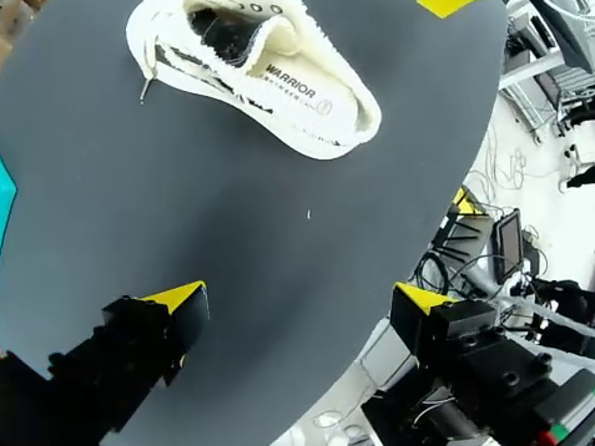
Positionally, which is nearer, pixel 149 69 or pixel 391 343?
pixel 149 69

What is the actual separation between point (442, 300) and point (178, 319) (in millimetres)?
97

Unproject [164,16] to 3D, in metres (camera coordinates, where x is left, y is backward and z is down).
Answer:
(0.104, -0.134, -0.153)

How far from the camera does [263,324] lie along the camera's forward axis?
0.809 feet

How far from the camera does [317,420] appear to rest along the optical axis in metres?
1.100

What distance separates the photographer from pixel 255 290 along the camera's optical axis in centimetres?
24.2

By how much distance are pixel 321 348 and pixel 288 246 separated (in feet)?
0.388

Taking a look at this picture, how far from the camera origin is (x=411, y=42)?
246mm

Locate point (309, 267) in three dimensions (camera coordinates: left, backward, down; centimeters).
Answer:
(-1.2, -24.8, 4.2)

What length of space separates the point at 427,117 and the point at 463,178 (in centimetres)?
8.7

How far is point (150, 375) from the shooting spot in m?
0.060

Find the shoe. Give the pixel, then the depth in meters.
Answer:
[261, 70], 0.207 meters

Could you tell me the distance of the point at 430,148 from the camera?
25.9 centimetres

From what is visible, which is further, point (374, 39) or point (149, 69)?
point (374, 39)

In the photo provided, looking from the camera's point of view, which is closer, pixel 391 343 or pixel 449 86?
pixel 449 86

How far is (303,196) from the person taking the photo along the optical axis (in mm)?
242

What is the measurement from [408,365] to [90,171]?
1.024 metres

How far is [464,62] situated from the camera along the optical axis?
0.261 metres
